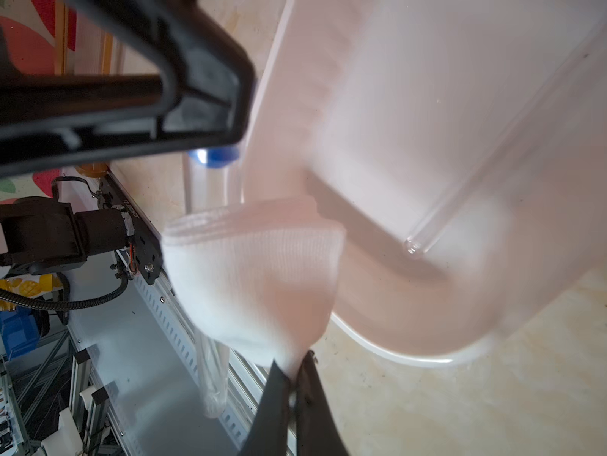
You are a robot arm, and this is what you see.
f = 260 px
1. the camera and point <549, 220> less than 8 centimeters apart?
nope
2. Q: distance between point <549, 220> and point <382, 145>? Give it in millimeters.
approx 97 millimeters
